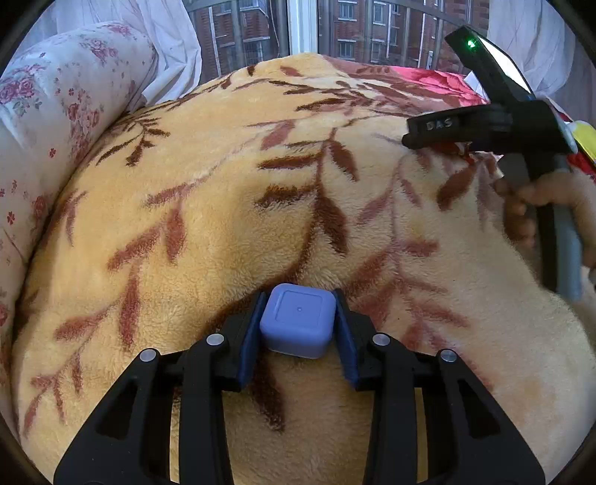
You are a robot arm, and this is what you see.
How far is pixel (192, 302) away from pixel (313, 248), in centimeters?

Pixel (192, 302) and pixel (313, 248) sit about 7.2 cm from each other.

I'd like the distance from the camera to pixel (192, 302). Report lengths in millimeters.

Pixel (192, 302) lies at roughly 109 mm from the camera.

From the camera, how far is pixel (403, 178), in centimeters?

Pixel (403, 178) appears at a camera distance of 16.3 cm.

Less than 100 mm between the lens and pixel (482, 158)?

Nope

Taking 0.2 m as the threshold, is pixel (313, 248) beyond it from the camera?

Nope

